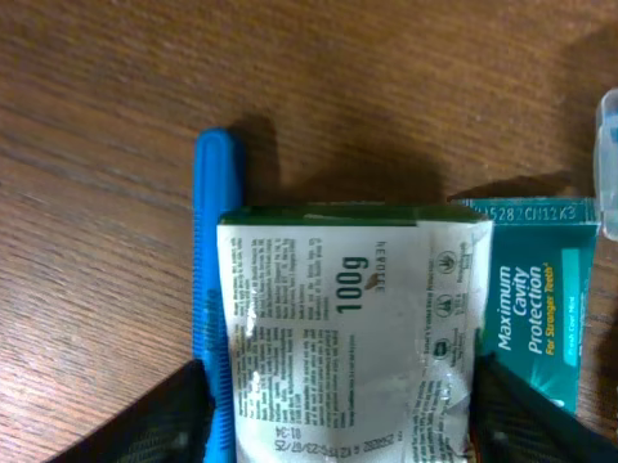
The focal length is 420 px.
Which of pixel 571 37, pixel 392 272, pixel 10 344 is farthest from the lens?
pixel 10 344

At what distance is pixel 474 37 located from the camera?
101 millimetres

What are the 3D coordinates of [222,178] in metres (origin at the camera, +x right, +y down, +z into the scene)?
(-0.020, -0.013, 0.100)

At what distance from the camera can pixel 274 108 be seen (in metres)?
0.11

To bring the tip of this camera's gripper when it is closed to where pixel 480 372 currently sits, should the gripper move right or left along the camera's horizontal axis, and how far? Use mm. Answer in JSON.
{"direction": "right", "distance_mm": 29}

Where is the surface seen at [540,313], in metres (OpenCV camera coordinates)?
(0.055, 0.019, 0.094)

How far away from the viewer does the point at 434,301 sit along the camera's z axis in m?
0.08

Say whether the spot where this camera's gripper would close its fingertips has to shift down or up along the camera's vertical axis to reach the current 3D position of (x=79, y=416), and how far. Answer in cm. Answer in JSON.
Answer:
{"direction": "down", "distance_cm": 1.9}

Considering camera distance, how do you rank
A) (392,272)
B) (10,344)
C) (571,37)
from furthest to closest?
1. (10,344)
2. (571,37)
3. (392,272)

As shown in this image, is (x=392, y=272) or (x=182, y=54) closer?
(x=392, y=272)

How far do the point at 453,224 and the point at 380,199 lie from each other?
32 mm

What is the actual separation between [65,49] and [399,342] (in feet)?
0.36

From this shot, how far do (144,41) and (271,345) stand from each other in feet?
0.27

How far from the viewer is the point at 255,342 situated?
83 mm

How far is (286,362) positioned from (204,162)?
5.0cm

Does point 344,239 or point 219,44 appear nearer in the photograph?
point 344,239

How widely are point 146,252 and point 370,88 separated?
73mm

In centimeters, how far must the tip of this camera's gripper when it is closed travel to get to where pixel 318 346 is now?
1.9

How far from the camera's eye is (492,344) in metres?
0.10

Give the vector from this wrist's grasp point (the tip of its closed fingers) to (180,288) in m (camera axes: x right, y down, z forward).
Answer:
(-0.042, -0.019, 0.022)

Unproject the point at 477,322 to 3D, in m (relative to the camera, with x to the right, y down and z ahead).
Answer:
(0.034, 0.019, 0.083)

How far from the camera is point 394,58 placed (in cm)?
10.4

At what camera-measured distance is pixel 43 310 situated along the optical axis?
0.12 metres

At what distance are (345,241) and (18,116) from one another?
96 millimetres

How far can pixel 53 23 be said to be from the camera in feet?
0.37

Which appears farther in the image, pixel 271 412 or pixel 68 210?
pixel 68 210

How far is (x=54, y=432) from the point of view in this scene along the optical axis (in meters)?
0.12
